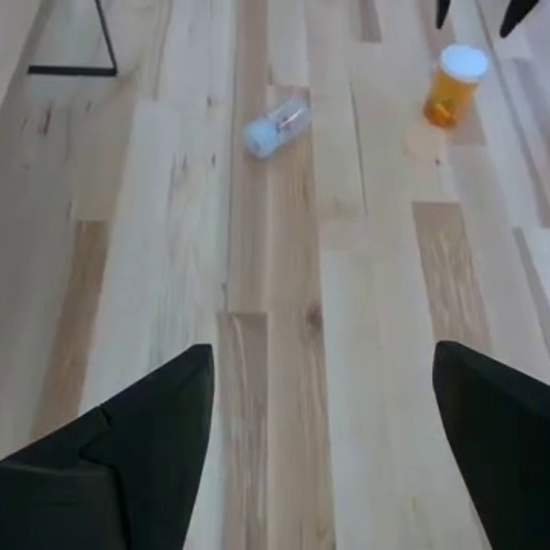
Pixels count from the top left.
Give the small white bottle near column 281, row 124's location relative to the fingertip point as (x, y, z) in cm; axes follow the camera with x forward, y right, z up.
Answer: (37.1, -0.6, 17.0)
